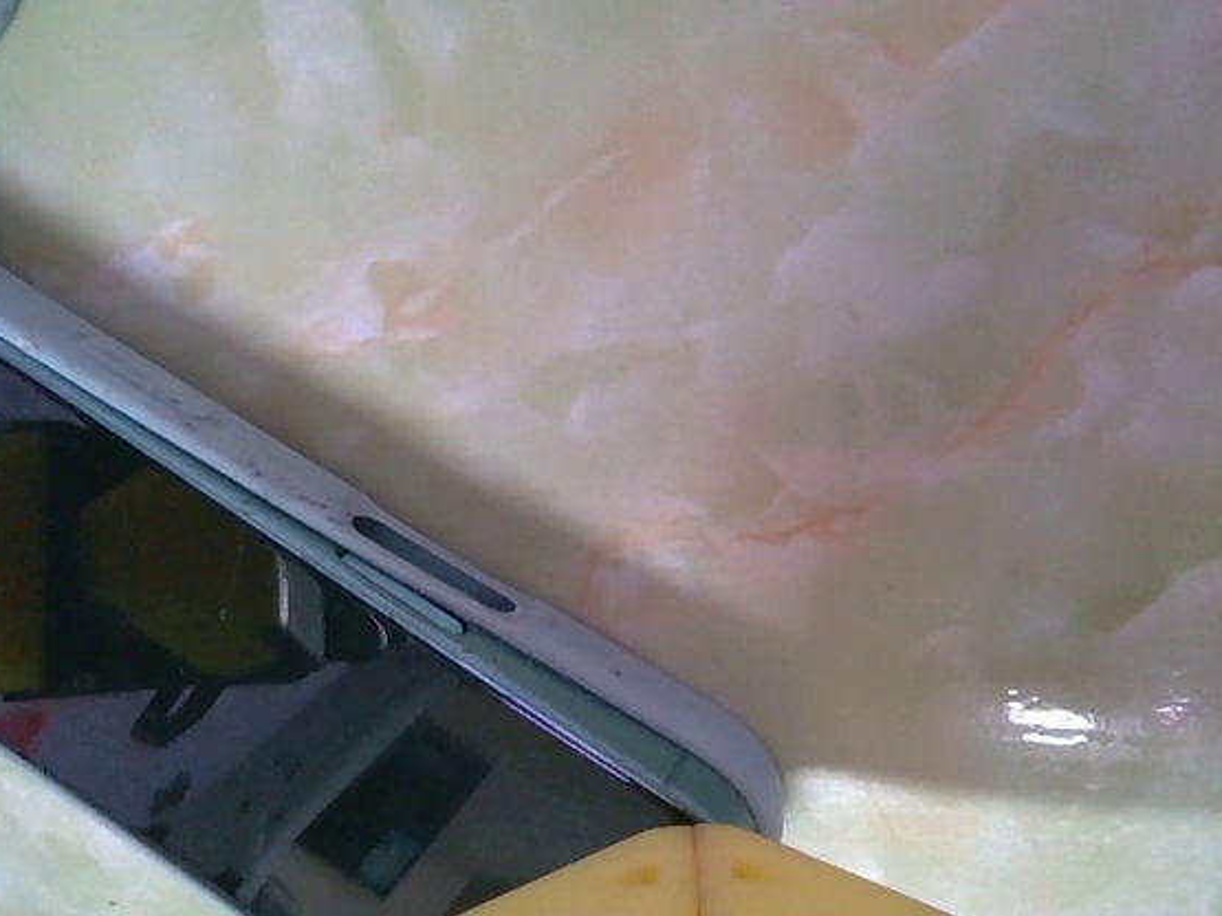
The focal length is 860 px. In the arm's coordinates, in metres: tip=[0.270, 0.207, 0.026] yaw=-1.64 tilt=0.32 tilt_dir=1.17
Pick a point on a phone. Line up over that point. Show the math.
Phone: pixel (359, 736)
Spot straight below the gripper: (738, 774)
Error right in the picture ≈ -0.044 m
Error up in the picture ≈ 0.008 m
Picture right, in the arm's axes = (cos(yaw), sin(yaw)) = (cos(-1.64), sin(-1.64)) = (-0.069, -0.998)
Picture up, in the arm's axes = (-sin(yaw), cos(yaw)) = (0.998, -0.069)
Move = error right · picture right + error up · picture up = -0.044 · (-0.069, -0.998) + 0.008 · (0.998, -0.069) = (0.011, 0.043) m
Goal = tip + move = (0.270, 0.207) + (0.011, 0.043) = (0.281, 0.250) m
Distance to move = √(0.011² + 0.043²) = 0.044 m
Lined up before the move (within 0.02 m)? 0.044 ≥ 0.02, so no
